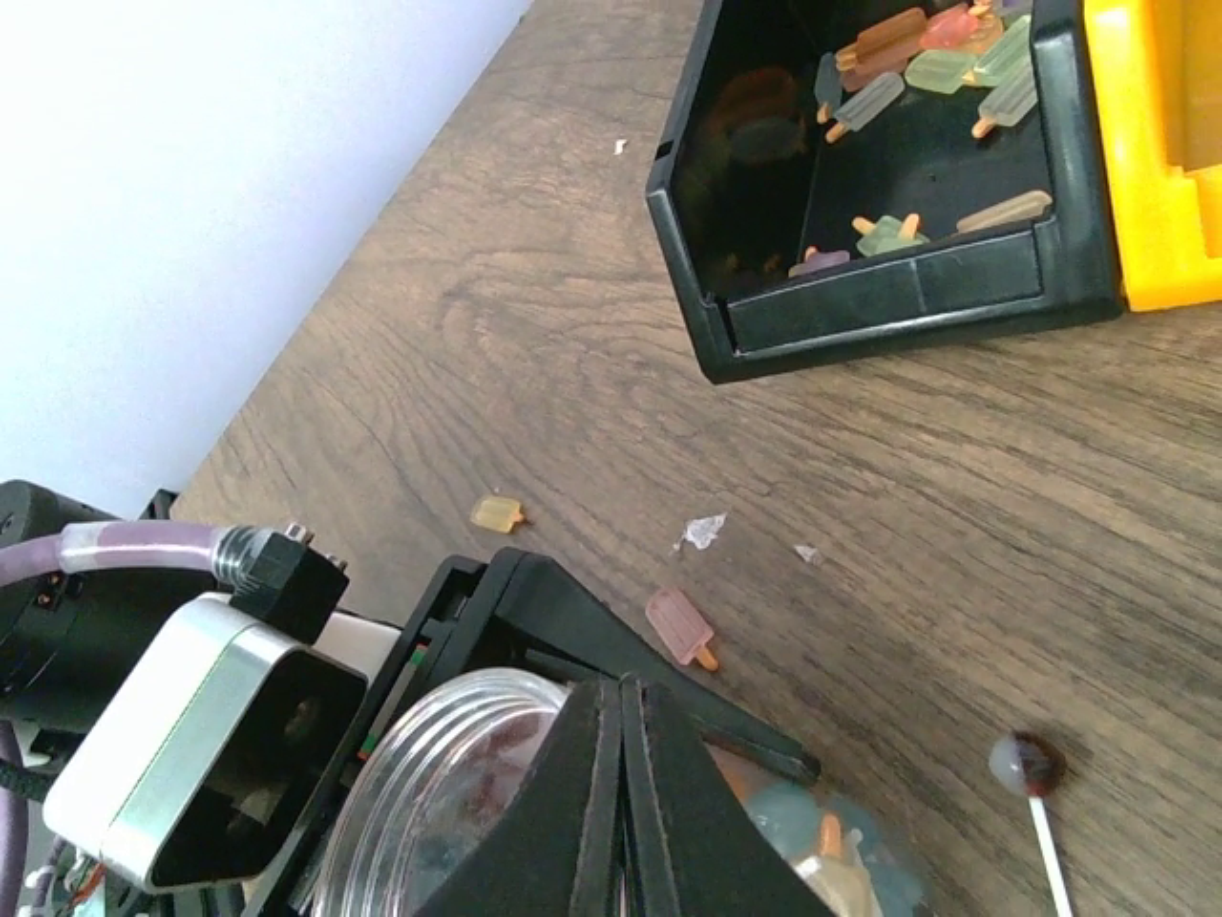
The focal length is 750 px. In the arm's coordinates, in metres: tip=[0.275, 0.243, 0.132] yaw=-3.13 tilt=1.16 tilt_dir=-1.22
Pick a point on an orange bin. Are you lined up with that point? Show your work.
Orange bin: pixel (1156, 65)
Where the gripper would land if it went straight down: (932, 843)
Error right in the picture ≈ 0.101 m
Error up in the picture ≈ 0.134 m
Picture right, in the arm's axes = (cos(yaw), sin(yaw)) = (cos(-3.13), sin(-3.13)) = (-1.000, -0.012)
Picture up, in the arm's axes = (-sin(yaw), cos(yaw)) = (0.012, -1.000)
Move = error right × picture right + error up × picture up = 0.101 × (-1.000, -0.012) + 0.134 × (0.012, -1.000) = (-0.099, -0.135) m
Target = tip + move = (0.275, 0.243) + (-0.099, -0.135) = (0.176, 0.108) m
Distance to move = √((-0.099)² + (-0.135)²) = 0.167 m
Lined up (within 0.02 m)? 0.167 ≥ 0.02, so no
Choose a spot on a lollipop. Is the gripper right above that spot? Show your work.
Lollipop: pixel (1028, 765)
Where the gripper would land if it went straight down: (932, 843)
Error right in the picture ≈ 0.027 m
Error up in the picture ≈ 0.013 m
Picture right, in the arm's axes = (cos(yaw), sin(yaw)) = (cos(-3.13), sin(-3.13)) = (-1.000, -0.012)
Picture up, in the arm's axes = (-sin(yaw), cos(yaw)) = (0.012, -1.000)
Move = error right × picture right + error up × picture up = 0.027 × (-1.000, -0.012) + 0.013 × (0.012, -1.000) = (-0.027, -0.013) m
Target = tip + move = (0.275, 0.243) + (-0.027, -0.013) = (0.248, 0.230) m
Distance to move = √((-0.027)² + (-0.013)²) = 0.030 m
Lined up (within 0.02 m)? 0.030 ≥ 0.02, so no
